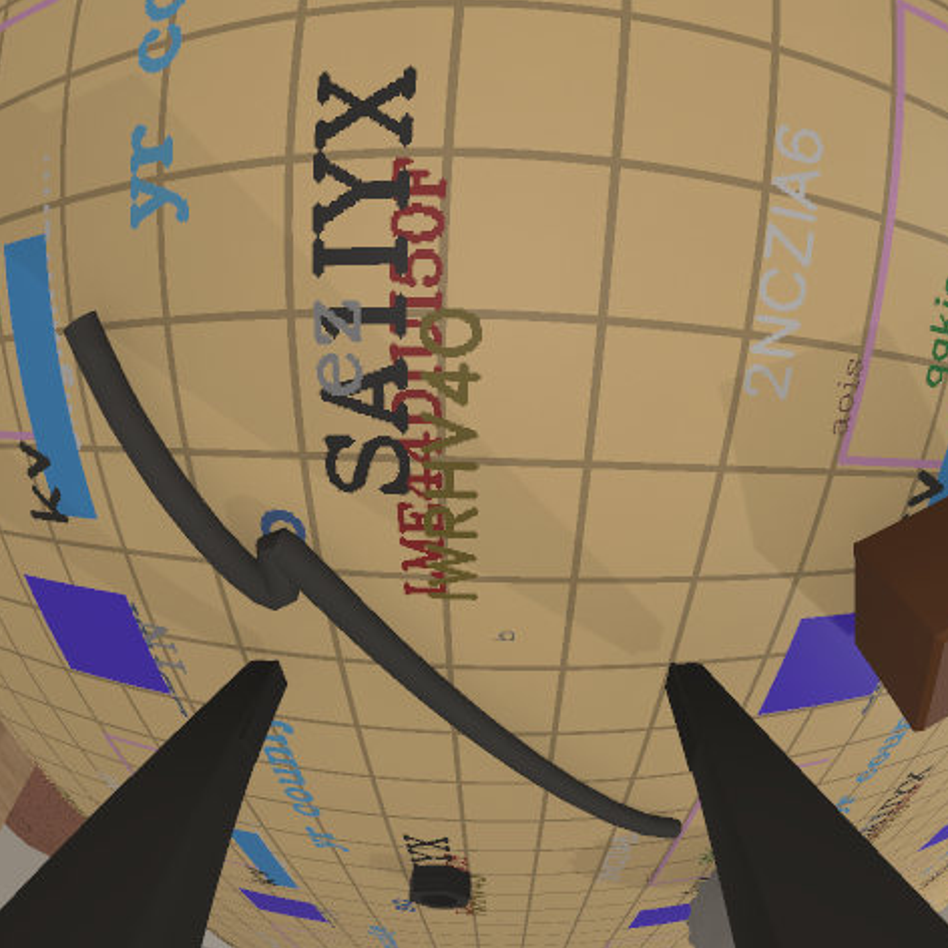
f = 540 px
Move the end effector until it points at the nut — how far in each direction, sideways and vertical?
[A] 19 mm to the left and 100 mm up
[B] 19 mm to the left and 100 mm down
[B] 19 mm to the left and 100 mm down
Need to align with point x=764, y=639: what's my horizontal and vertical correction?
[A] 60 mm to the left and 1 mm up
[B] 60 mm to the right and 1 mm up
[B] 60 mm to the right and 1 mm up
State the up/down offset of point x=553, y=932 from the gripper's pointing line in the gripper frame.
[A] 196 mm up
[B] 196 mm down
[B] 196 mm down
Could you work out how far sideways the hand has to go to line up with point x=553, y=932? A rough figure will do.
19 mm to the right.
